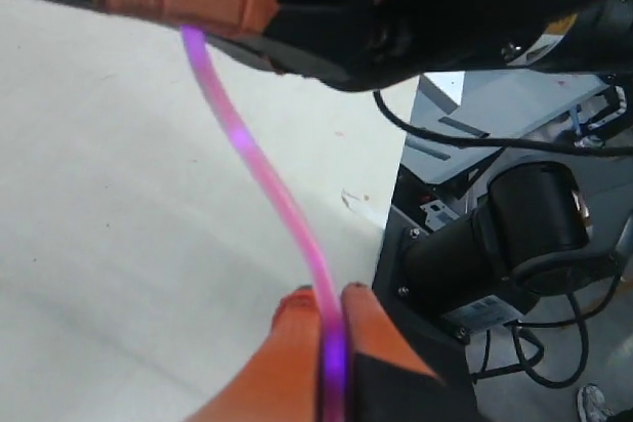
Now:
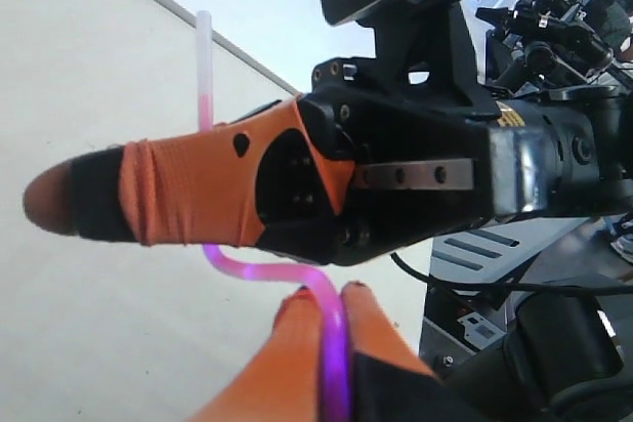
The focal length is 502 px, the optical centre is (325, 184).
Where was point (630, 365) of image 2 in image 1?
[596, 240]
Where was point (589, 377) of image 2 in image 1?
[555, 249]
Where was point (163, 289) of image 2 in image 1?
[123, 144]
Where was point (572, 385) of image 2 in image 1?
[536, 256]
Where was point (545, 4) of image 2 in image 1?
out of view
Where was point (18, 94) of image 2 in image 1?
out of view
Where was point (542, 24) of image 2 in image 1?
out of view
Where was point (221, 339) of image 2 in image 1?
[187, 199]
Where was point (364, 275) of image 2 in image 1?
[337, 148]
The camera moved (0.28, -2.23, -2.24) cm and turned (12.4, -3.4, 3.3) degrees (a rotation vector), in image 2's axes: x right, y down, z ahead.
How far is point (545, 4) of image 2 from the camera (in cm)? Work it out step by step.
In image 1: out of view, so can't triangulate
Depth ≈ 164.6 cm
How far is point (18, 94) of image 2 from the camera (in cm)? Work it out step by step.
In image 1: out of view, so can't triangulate
Depth ≈ 43.4 cm
